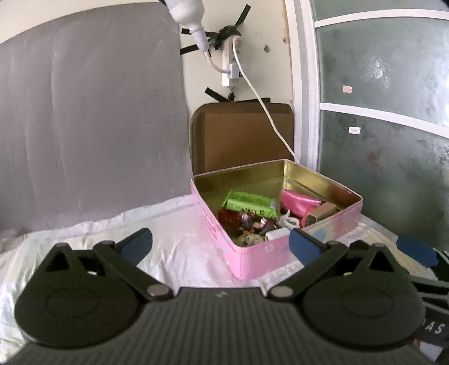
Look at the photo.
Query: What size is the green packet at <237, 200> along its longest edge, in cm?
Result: ~10.8 cm
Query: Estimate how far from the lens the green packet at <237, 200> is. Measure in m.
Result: ~0.426 m
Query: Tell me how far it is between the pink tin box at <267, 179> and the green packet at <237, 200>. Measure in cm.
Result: ~17.6 cm
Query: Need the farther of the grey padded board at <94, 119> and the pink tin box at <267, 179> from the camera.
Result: the pink tin box
